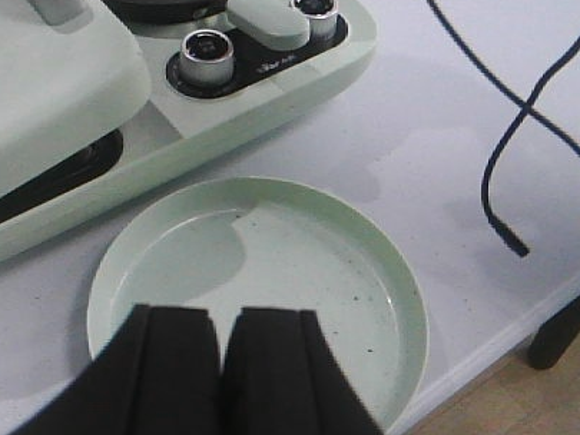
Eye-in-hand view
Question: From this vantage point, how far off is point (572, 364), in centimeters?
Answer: 126.3 cm

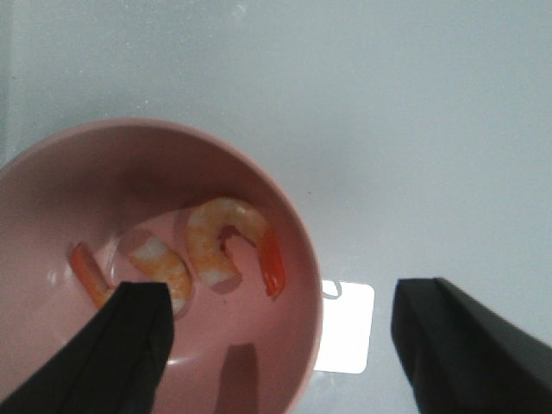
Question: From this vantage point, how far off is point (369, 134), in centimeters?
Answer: 21.3 cm

